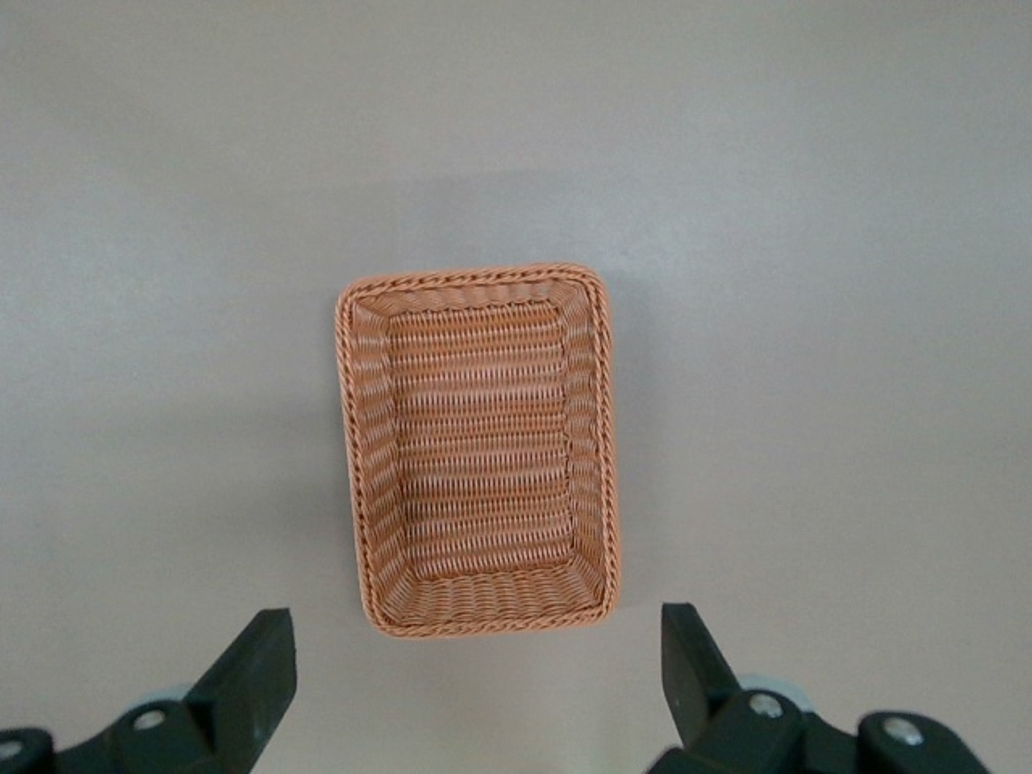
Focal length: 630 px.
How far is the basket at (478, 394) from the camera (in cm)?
59.3
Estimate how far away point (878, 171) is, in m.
0.60
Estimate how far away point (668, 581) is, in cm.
64.9
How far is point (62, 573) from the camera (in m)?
0.65
